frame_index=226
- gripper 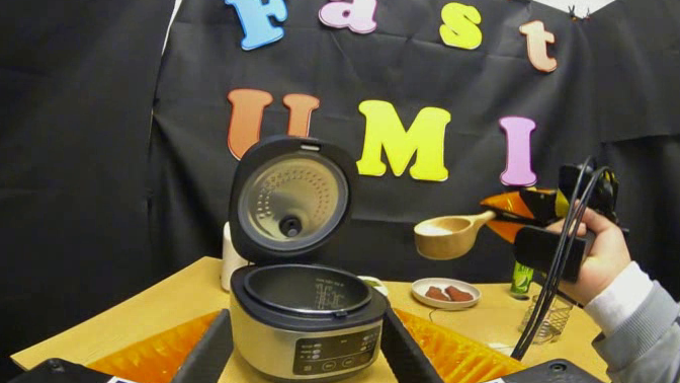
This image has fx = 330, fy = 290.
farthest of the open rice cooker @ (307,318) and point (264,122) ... point (264,122)
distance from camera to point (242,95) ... 109.8 cm
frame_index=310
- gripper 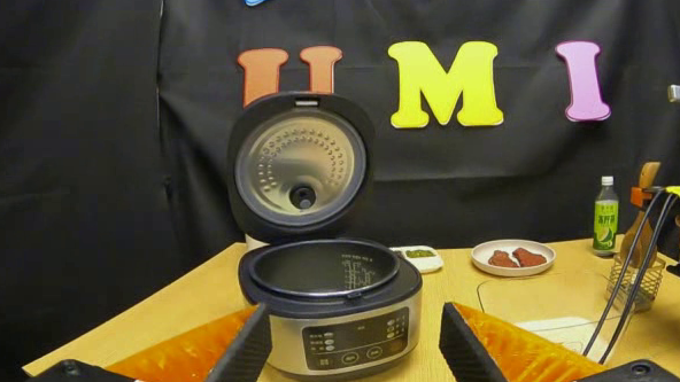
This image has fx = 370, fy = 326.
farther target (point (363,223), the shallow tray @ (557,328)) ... point (363,223)
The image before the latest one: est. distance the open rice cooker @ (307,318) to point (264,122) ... 88.5 cm
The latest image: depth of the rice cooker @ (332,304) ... 39.5 cm
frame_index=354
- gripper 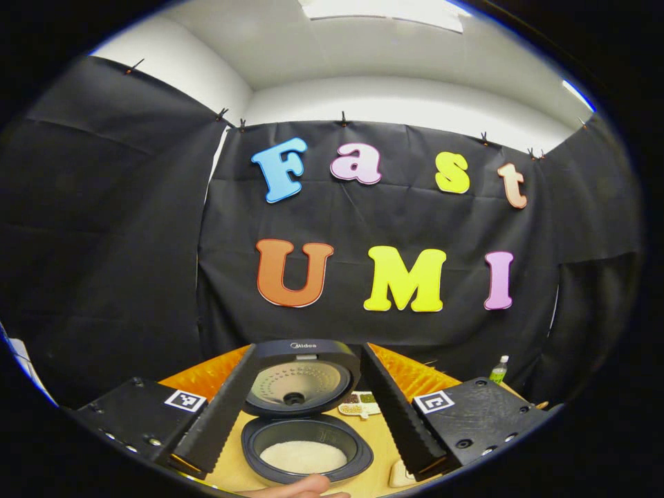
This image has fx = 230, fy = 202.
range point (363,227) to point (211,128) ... 99.7 cm
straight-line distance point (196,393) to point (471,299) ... 103.7 cm
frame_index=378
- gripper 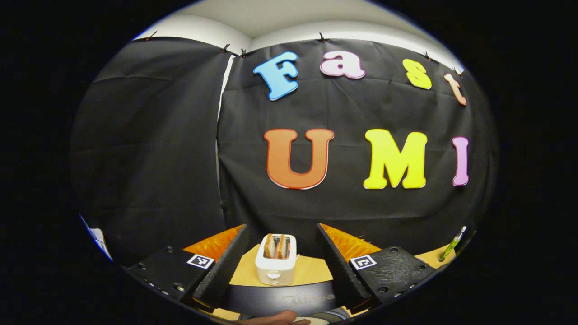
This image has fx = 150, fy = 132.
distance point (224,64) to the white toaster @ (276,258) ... 124.5 cm
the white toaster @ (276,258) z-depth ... 38.0 cm
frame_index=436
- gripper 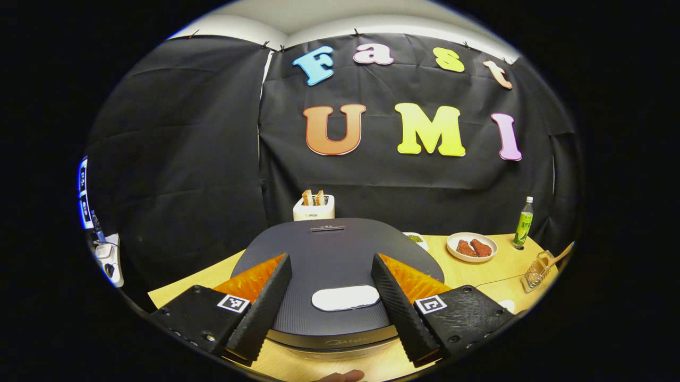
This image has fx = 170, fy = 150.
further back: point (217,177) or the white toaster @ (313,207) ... point (217,177)
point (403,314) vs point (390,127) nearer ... point (403,314)
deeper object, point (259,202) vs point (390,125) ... point (259,202)
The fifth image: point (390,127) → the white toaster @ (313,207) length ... 56.9 cm
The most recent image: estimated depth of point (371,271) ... 14.4 cm
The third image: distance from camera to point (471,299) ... 82.2 cm
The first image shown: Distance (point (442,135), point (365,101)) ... 32.4 cm
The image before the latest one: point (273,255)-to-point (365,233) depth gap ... 16.9 cm
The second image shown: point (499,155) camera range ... 104.9 cm
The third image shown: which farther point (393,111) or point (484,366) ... point (393,111)
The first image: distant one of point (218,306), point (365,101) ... point (365,101)
